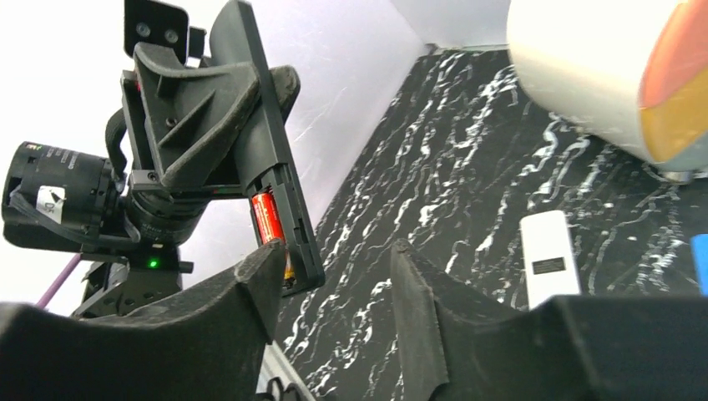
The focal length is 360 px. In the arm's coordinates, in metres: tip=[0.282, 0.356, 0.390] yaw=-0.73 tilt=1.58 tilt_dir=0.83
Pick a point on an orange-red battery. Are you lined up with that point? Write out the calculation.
Orange-red battery: pixel (261, 200)
Spot straight below the gripper: (586, 397)
Offset right in the image ≈ -0.026 m
Offset up in the image ≈ 0.025 m
Image right, in the arm's axes = (cos(yaw), sin(yaw)) = (cos(-0.73), sin(-0.73)) = (0.745, -0.667)
Image up, in the arm's axes = (-sin(yaw), cos(yaw)) = (0.667, 0.745)
Move = offset right × image right + offset up × image up = -0.026 × (0.745, -0.667) + 0.025 × (0.667, 0.745) = (-0.003, 0.036) m
Goal = tip + move = (0.282, 0.356) + (-0.003, 0.036) = (0.279, 0.392) m
Length of the move = √((-0.003)² + 0.036²) = 0.036 m
Lined up (within 0.02 m)? 0.036 ≥ 0.02, so no
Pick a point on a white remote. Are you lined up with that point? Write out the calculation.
White remote: pixel (549, 261)
Spot straight below the gripper: (586, 397)
Offset right in the image ≈ 0.021 m (measured in the arm's xy plane; from this camera angle, the point appears left of the landing spot)
Offset up in the image ≈ 0.140 m
Image right, in the arm's axes = (cos(yaw), sin(yaw)) = (cos(-0.73), sin(-0.73)) = (0.745, -0.667)
Image up, in the arm's axes = (-sin(yaw), cos(yaw)) = (0.667, 0.745)
Move = offset right × image right + offset up × image up = 0.021 × (0.745, -0.667) + 0.140 × (0.667, 0.745) = (0.109, 0.090) m
Goal = tip + move = (0.282, 0.356) + (0.109, 0.090) = (0.391, 0.446) m
Length of the move = √(0.109² + 0.090²) = 0.141 m
Lined up (within 0.02 m)? 0.141 ≥ 0.02, so no
